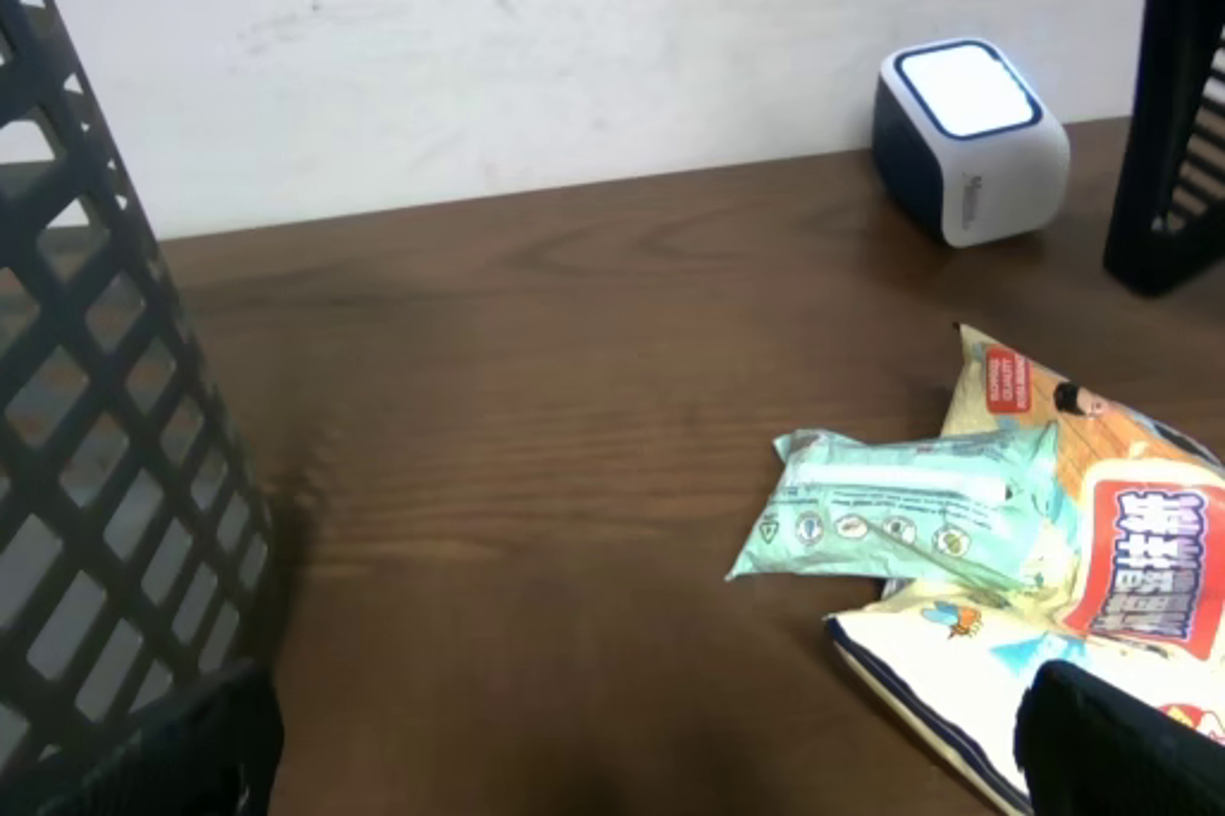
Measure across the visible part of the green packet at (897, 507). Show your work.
Actual size ≈ 10.3 cm
Endpoints: (767, 507), (1054, 507)
Size in the image = 1054 - 767 = 287 px
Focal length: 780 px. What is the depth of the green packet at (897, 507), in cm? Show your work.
Depth = focal length · actual size / size in the image = 780 · 10.3 / 287 = 28.0 cm
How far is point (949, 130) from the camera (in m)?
0.464
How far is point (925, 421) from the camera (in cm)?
38.5
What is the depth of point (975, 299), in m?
0.451
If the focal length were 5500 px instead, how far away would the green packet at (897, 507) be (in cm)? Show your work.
Depth = focal length · actual size / size in the image = 5500 · 10.3 / 287 = 197.4 cm
